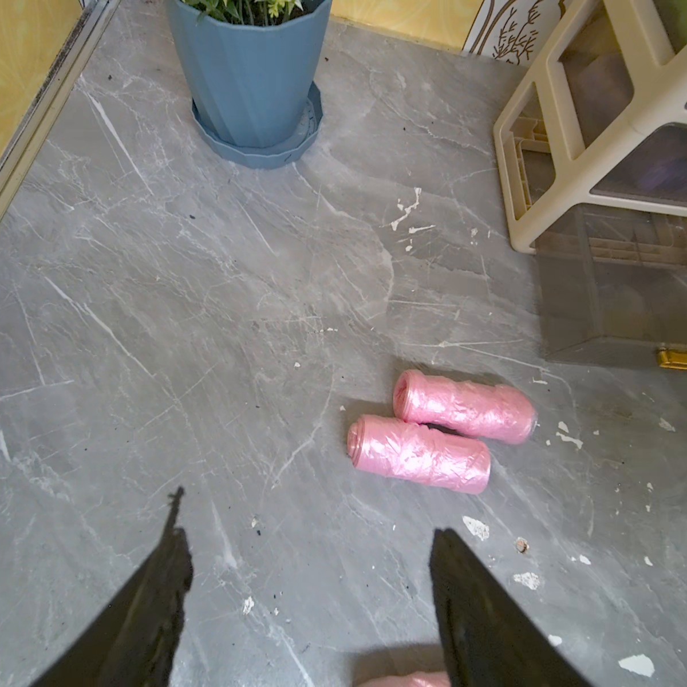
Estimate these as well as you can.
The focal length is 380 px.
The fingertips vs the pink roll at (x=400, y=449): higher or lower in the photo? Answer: lower
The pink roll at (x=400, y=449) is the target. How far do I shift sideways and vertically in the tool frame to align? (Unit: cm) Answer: 6.7 to the right and 10.5 down
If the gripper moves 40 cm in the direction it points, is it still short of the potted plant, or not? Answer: no
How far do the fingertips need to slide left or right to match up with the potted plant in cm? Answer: 4.2 to the left
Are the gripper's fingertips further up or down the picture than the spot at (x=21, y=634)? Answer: up
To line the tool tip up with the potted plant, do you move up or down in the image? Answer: up
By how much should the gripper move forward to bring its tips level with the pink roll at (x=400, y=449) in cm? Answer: 14.7
